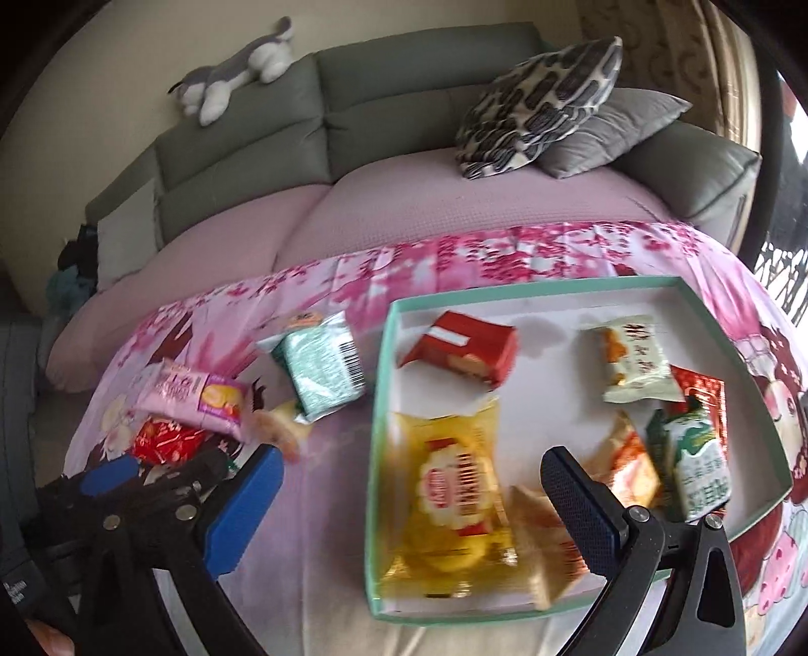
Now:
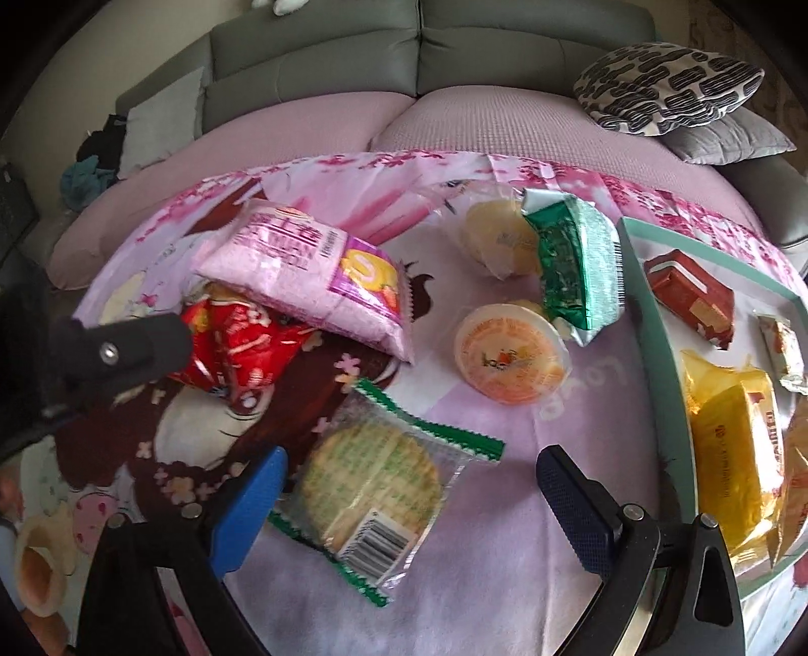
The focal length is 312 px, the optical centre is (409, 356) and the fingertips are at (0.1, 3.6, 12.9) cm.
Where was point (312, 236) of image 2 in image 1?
[187, 383]
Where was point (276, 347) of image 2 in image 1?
[183, 440]
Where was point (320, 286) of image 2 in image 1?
[194, 409]
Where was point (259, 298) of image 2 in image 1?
[171, 418]
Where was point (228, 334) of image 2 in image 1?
[158, 436]
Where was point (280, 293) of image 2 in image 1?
[177, 415]
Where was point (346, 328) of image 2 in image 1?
[212, 428]
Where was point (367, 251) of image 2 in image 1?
[218, 383]
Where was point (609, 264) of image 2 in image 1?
[328, 365]
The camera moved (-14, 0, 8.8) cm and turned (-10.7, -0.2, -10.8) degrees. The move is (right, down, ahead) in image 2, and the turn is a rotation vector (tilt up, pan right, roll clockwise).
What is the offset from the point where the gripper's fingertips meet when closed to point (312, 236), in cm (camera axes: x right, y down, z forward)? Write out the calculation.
In image 1: (187, 383)
Lens distortion: too large to triangulate
Estimated depth: about 12.1 cm
Right of the camera: about -4.1 cm
Down from the camera: about -5.1 cm
Offset = (right, down, depth) - fingertips = (-4.1, -5.1, 12.1) - (0.1, 3.6, 12.9) = (-4.2, -8.7, -0.8) cm
Between the fingers? no
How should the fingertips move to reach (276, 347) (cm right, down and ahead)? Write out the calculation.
In image 1: (183, 440)
Lens distortion: too large to triangulate
Estimated depth: about 12.8 cm
Right of the camera: about -5.8 cm
Down from the camera: about -0.4 cm
Offset = (right, down, depth) - fingertips = (-5.8, -0.4, 12.8) - (0.1, 3.6, 12.9) = (-5.9, -4.0, -0.1) cm
Between the fingers? no
